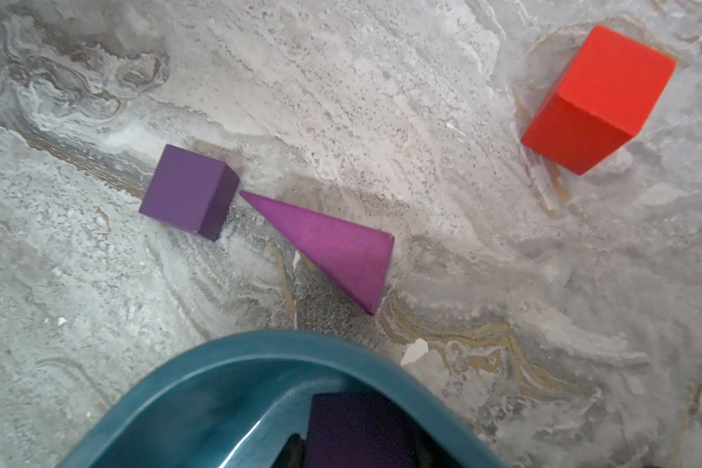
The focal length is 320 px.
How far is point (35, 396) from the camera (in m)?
0.14
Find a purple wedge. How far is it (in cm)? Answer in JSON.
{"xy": [338, 246], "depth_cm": 12.2}
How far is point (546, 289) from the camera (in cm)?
12.6
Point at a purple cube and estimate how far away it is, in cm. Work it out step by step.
Position in the image: (190, 192)
Edges: (177, 228), (204, 156)
Span in pixels = √((204 − 177)² + (228 − 156)²) = 77 px
Actual span ≈ 3.1 cm
Distance from the camera = focal length × actual span ÷ span in pixels = 320 × 3.1 ÷ 77 = 12.9 cm
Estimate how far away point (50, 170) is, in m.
0.16
